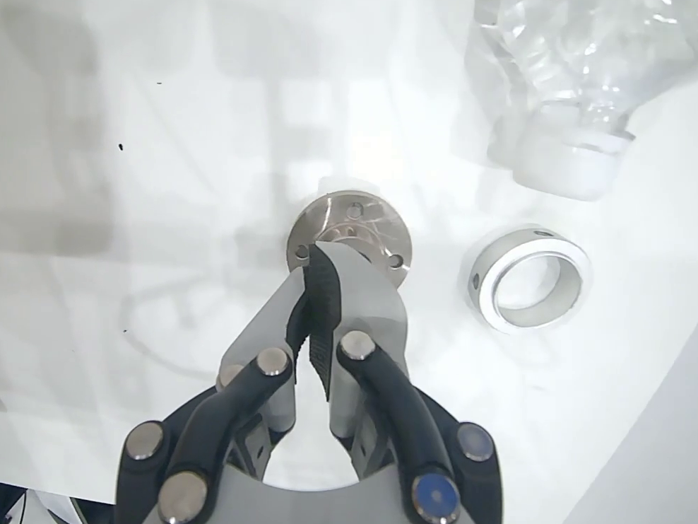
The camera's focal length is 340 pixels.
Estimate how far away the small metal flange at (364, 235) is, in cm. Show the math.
Real size ≈ 5.4 cm
Endpoints: (293, 225), (411, 243)
Apparent size = √((411 - 293)² + (243 - 225)²) = 119 px
Depth = focal length × real size / apparent size = 340 × 5.4 / 119 = 15.4 cm
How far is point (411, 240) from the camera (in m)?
0.160
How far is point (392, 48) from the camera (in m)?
0.129
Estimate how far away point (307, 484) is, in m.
0.238
